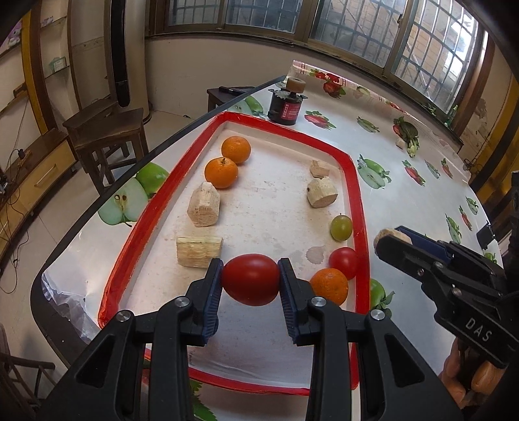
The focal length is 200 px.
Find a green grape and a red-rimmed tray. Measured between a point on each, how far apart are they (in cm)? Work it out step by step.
Green grape: pixel (341, 227), depth ≈ 19.5 cm
Red-rimmed tray: pixel (362, 227), depth ≈ 19.2 cm
Gap across the image ≈ 2.6 cm
Depth gap = 19.5 - 19.2 = 0.3 cm
Total distance = sqrt(gap across the image^2 + depth gap^2) = sqrt(2.6^2 + 0.3^2) = 2.6 cm
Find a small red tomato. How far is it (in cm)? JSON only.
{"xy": [344, 261], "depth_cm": 16.4}
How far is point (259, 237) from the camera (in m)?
0.192
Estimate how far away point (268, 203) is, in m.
0.218
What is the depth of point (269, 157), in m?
0.266
